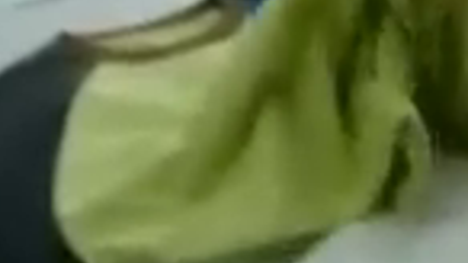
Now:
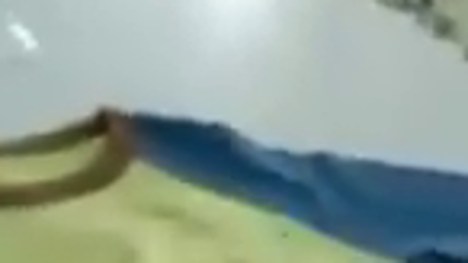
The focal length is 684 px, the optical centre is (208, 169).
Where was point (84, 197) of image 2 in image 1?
[219, 42]
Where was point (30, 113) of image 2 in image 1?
[153, 6]
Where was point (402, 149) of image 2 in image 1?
out of view
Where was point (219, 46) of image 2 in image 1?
out of view
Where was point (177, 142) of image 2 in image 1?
hidden
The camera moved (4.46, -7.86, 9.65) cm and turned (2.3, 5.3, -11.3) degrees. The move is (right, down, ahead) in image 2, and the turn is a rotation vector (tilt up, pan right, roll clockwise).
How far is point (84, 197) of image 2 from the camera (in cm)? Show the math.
Same point in image 1: (219, 42)
Lens distortion: small
Without the rotation = (219, 42) rotated by (-2.3, -5.3, 11.3) degrees = (178, 68)
Shift in y = 68 - 197 = -129 px
Pixels from centre = 68 - 169 = -101 px
Depth = (focal length * move down - pixels from centre * move ahead) / shift = (684 * (-7.86) - (-101) * 9.65) / (-129) = (-5376.24 - (-974.65)) / (-129) = -4401.59 / (-129) = 34.1 cm
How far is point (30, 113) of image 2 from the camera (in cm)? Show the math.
Same point in image 1: (153, 6)
Lens distortion: too large to triangulate
Depth ≈ 39.8 cm
